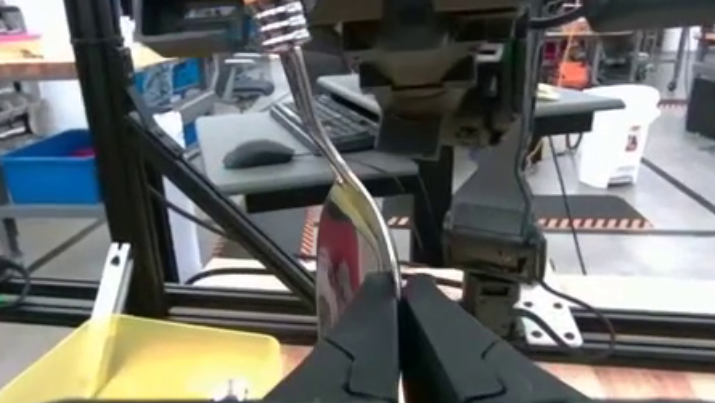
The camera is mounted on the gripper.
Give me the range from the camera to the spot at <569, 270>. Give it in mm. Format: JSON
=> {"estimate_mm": 2423}
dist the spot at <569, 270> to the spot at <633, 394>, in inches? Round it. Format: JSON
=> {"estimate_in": 83}
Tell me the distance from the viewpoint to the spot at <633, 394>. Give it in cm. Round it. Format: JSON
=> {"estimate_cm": 46}
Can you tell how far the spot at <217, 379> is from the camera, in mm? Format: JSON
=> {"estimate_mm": 456}
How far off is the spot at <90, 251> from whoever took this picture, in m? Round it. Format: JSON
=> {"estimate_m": 2.63}
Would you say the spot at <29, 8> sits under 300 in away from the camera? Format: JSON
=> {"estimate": true}
